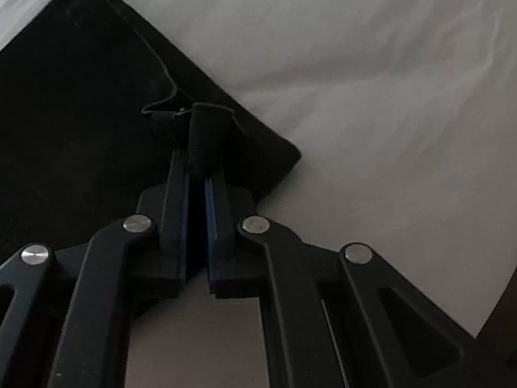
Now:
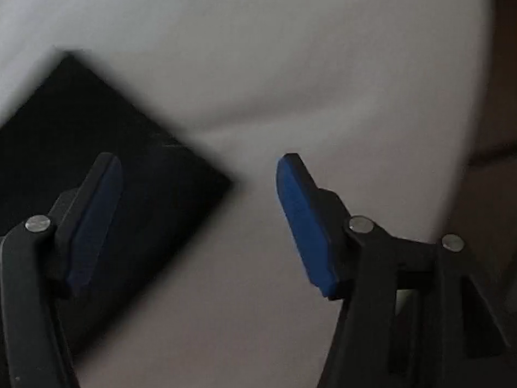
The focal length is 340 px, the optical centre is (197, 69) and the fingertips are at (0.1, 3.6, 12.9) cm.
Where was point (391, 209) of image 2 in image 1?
[497, 203]
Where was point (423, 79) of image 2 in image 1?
out of view
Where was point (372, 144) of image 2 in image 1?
[478, 128]
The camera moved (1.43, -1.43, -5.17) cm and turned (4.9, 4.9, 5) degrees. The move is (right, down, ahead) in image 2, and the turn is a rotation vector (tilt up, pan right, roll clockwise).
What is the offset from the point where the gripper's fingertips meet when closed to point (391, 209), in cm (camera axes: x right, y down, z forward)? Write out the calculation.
Match in image 1: (497, 203)
Lens distortion: too large to triangulate
Depth ~ 14.6 cm
Right of the camera ~ 10.1 cm
Down from the camera ~ 7.3 cm
Offset = (right, down, depth) - fingertips = (10.1, 7.3, 14.6) - (0.1, 3.6, 12.9) = (10.0, 3.7, 1.7) cm
Would the fingertips close on that exact spot? no
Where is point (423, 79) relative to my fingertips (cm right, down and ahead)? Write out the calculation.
Match in image 1: out of view, so can't triangulate
Depth ~ 18.4 cm
Right of the camera ~ 14.6 cm
Down from the camera ~ 0.6 cm
Offset = (right, down, depth) - fingertips = (14.6, 0.6, 18.4) - (0.1, 3.6, 12.9) = (14.5, -3.0, 5.5) cm
Would the fingertips close on that exact spot? no
